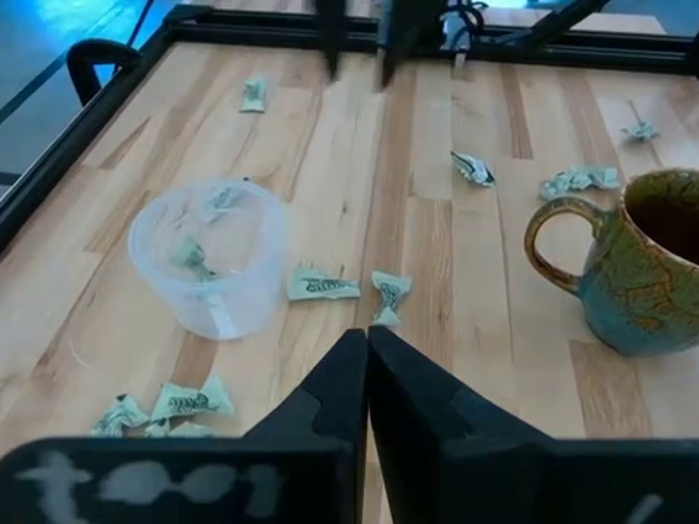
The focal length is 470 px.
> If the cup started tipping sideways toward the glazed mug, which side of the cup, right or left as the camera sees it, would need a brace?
Right.
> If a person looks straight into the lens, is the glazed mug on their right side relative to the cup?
No.
